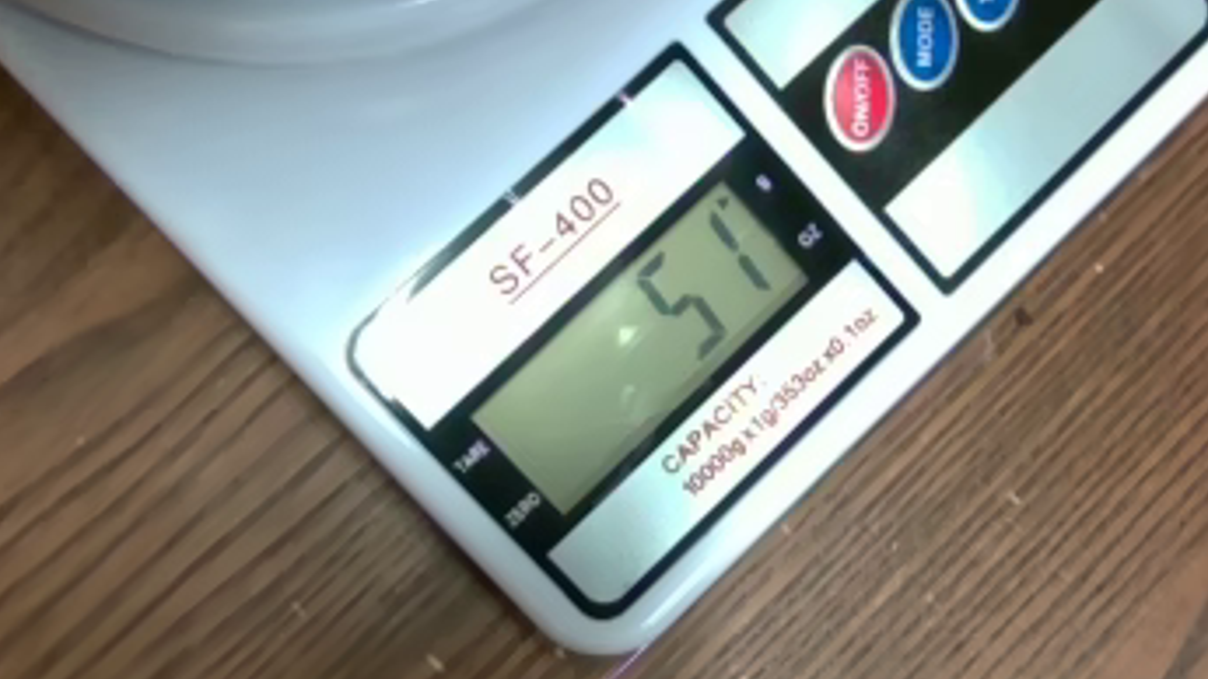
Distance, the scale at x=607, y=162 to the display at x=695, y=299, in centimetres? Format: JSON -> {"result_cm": 2.3}
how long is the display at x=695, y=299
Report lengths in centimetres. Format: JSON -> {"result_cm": 5.1}
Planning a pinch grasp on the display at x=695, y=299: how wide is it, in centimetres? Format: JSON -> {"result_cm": 2.0}
